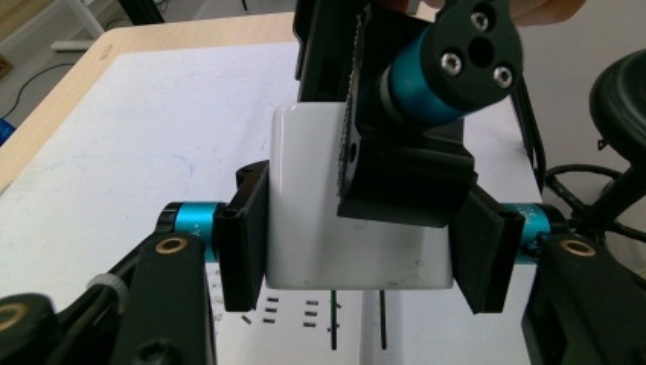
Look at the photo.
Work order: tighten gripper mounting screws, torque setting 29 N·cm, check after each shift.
Tell me which of the spot at (131, 238) and the spot at (70, 117) is more distant from the lens.

The spot at (70, 117) is deeper.

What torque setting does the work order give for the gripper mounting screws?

The work order gives a torque setting of 29 N·cm.

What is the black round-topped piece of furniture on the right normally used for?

Sitting on

Which is the more distant of the spot at (273, 105) and the spot at (337, 111)?

The spot at (273, 105) is the farther one.

How far is the spot at (482, 146) from me, looking through this camera?

Approximately 29.0 cm.

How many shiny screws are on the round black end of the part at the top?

Three screws

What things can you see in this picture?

There is a white block-like object held by black gripper parts with blue-teal fittings, over a white-covered wooden table, with a black stool to the right.

